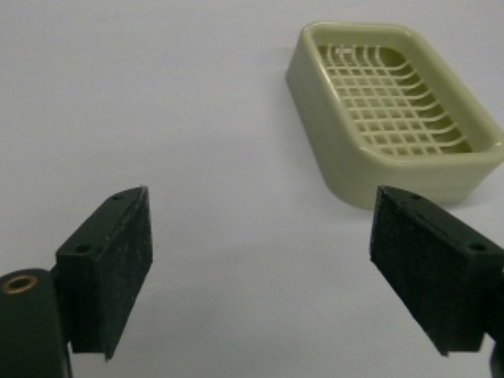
**Question:** Does this frame include the dish?
**Answer:** Yes

